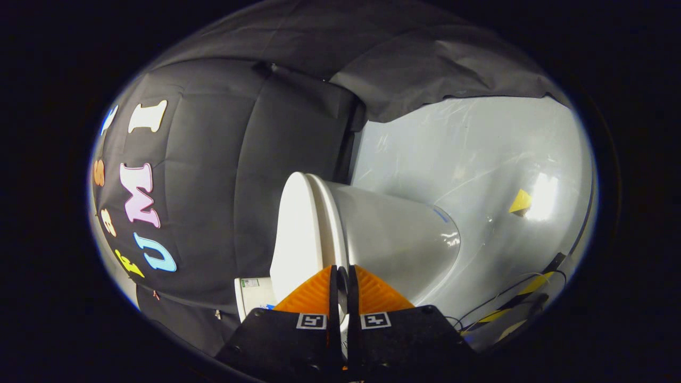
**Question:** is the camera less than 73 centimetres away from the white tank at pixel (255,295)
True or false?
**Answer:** True

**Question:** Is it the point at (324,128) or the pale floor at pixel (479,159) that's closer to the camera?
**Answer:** pale floor at pixel (479,159)

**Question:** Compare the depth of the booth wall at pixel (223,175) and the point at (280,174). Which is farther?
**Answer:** point at (280,174)

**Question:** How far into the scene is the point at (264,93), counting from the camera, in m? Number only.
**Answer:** 0.565

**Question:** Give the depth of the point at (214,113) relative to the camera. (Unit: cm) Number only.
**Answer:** 46.9

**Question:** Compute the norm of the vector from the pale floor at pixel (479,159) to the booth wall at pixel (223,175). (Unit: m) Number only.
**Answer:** 0.923

